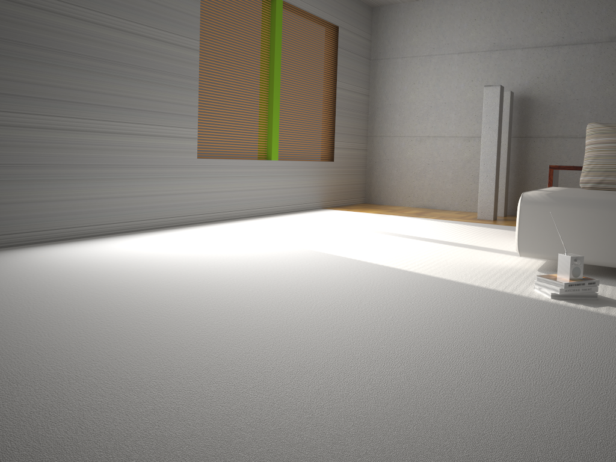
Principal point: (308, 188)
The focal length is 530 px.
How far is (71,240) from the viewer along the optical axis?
419cm

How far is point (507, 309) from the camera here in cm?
261

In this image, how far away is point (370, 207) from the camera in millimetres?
7890

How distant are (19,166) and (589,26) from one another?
266 inches

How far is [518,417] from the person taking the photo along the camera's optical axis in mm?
1498

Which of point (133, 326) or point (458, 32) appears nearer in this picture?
point (133, 326)

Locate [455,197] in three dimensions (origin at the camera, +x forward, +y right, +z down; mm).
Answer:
(7875, 2178, 136)

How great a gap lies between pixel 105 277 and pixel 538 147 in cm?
612

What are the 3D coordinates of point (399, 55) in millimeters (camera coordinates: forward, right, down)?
(8268, 1426, -2065)

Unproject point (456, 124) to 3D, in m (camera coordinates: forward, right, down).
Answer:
(7.83, 2.18, -0.95)

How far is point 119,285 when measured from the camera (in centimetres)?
283

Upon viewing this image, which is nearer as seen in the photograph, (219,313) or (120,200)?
(219,313)

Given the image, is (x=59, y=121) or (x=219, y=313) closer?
(x=219, y=313)

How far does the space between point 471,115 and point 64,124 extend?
5.60m

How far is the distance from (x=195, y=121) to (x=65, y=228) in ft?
5.56

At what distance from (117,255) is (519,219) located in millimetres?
2760

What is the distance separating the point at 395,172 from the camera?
329 inches

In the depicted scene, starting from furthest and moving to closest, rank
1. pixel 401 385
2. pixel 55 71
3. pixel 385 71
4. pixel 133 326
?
pixel 385 71, pixel 55 71, pixel 133 326, pixel 401 385

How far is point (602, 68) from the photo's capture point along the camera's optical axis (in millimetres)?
6813

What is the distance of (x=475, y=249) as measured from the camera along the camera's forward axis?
4.37 m

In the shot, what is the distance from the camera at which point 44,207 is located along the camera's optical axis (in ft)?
13.2

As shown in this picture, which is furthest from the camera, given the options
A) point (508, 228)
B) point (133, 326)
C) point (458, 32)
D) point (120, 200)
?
point (458, 32)

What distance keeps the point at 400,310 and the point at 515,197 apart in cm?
550
